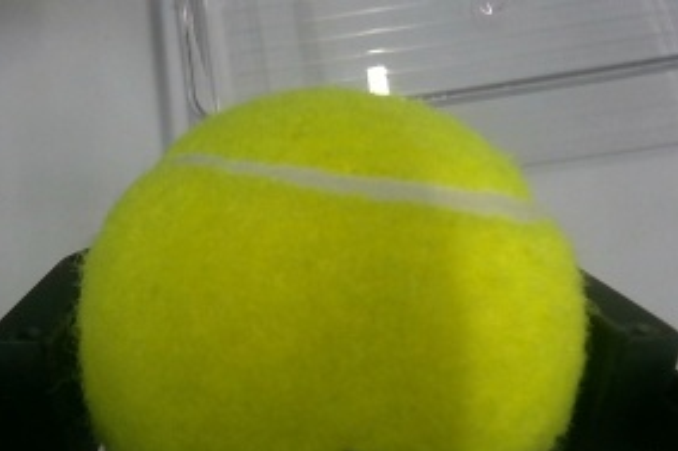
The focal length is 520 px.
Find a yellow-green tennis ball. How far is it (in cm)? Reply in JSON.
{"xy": [335, 316], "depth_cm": 5.7}
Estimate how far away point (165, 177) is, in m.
0.066
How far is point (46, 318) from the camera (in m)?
0.078
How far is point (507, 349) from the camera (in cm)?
6.0
